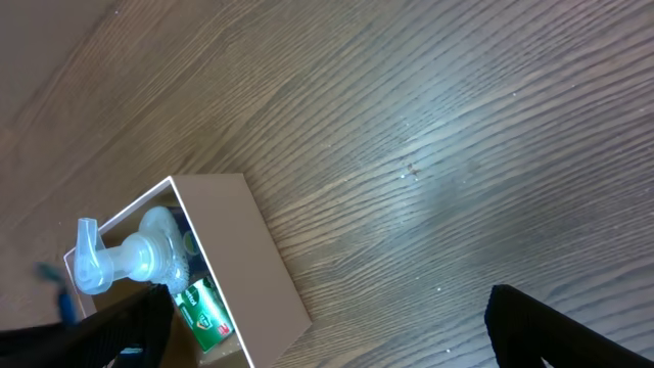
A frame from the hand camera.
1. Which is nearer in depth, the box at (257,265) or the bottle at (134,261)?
Should be the bottle.
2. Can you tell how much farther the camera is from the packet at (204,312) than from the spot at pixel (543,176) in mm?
About 116 mm further away.
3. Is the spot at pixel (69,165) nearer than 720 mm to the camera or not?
yes
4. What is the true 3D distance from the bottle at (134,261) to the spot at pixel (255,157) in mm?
Roughly 163 mm in a straight line.
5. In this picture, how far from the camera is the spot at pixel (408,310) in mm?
317 mm.
